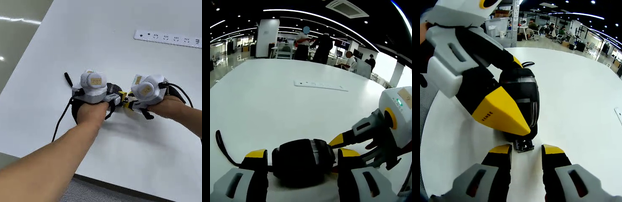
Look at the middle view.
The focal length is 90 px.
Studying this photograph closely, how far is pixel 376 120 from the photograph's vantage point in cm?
12.6

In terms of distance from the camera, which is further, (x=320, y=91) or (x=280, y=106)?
(x=320, y=91)

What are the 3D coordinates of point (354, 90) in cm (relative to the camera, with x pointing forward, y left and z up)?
(51.8, -27.5, 7.0)

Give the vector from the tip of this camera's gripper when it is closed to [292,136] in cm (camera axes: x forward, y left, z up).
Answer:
(7.0, 3.8, -1.3)

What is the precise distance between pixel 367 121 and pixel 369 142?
133 millimetres

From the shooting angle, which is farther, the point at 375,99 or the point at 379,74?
the point at 379,74

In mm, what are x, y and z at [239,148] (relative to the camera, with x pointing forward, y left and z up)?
(119, 145, -94)

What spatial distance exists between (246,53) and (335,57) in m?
5.146

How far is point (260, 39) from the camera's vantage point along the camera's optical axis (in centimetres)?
345.8

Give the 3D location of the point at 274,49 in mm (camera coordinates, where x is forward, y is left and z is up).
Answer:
(2818, 1354, 1999)

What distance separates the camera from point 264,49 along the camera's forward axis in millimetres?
3866

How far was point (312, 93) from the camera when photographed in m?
0.353

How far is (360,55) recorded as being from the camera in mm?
3488

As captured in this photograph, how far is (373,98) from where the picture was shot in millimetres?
514

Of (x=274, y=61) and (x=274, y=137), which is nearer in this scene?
(x=274, y=137)

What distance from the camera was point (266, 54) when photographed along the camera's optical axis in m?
4.075

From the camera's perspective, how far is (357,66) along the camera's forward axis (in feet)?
4.279

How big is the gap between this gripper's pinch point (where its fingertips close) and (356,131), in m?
0.092

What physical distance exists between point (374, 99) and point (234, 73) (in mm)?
914

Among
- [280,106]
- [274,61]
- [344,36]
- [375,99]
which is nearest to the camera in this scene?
[280,106]

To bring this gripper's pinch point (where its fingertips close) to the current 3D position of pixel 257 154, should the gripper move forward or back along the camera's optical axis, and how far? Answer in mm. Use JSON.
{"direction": "back", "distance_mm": 41}

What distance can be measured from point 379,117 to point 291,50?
3.049 metres

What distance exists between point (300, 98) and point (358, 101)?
0.286 meters

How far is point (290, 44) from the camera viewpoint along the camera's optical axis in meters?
2.457

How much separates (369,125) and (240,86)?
0.436 metres

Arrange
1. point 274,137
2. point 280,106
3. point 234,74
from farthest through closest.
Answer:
point 234,74 > point 280,106 > point 274,137

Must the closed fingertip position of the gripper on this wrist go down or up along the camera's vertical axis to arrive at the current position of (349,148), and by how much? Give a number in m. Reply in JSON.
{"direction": "down", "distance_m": 0.050}
